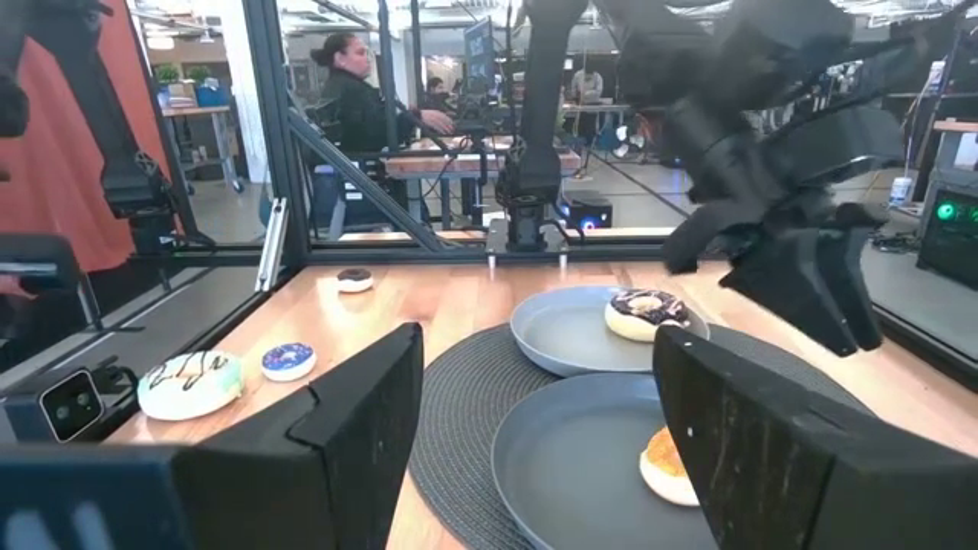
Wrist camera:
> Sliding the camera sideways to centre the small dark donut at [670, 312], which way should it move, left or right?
right
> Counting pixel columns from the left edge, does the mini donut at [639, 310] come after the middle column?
yes
